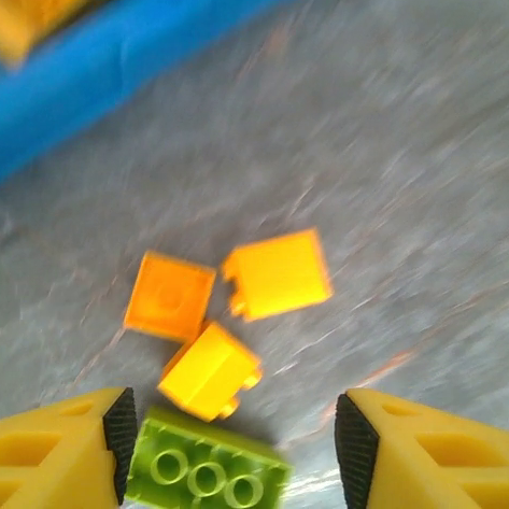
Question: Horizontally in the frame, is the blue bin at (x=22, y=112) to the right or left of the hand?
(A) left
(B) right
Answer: (A)

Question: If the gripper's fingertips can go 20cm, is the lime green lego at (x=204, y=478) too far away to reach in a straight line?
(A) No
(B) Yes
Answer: (A)

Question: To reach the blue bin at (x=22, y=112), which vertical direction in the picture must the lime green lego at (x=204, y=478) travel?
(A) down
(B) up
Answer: (B)

